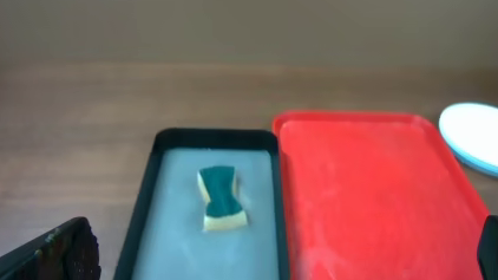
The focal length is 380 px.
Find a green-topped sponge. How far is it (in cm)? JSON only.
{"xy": [223, 213], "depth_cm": 48.3}
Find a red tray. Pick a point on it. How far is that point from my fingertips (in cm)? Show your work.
Where the fingertips would meet: at (284, 237), depth ≈ 9.5 cm
Red tray: at (386, 210), depth ≈ 54.5 cm
Ahead = object depth − fingertip depth = 54.5 − 9.5 = 45.0 cm
Right of the fingertips ≈ 14.0 cm
Down from the fingertips ≈ 12.2 cm
Straight-line distance = √(ahead² + right² + down²) = √(45.0² + 14.0² + 12.2²) = 48.7 cm
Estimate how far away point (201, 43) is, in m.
0.81
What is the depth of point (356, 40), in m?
0.85
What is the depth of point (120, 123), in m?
0.65
